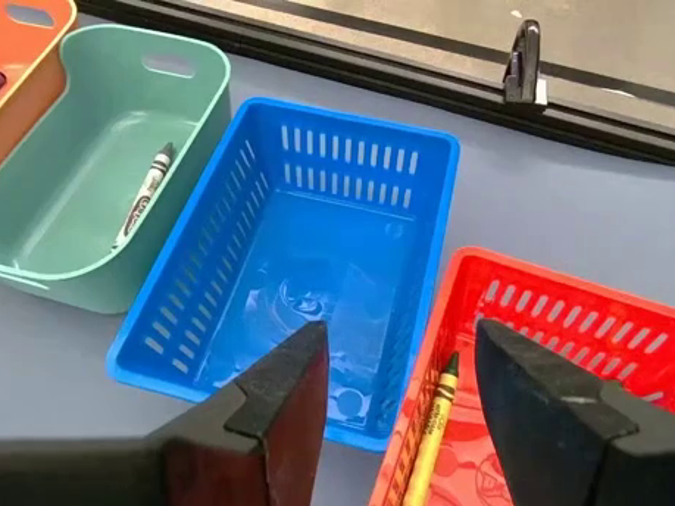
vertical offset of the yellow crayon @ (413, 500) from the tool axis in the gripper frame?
104mm down
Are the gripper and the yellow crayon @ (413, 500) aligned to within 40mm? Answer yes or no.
No
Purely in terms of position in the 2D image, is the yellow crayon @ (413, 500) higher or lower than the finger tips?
Lower
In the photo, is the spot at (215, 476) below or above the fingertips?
Below
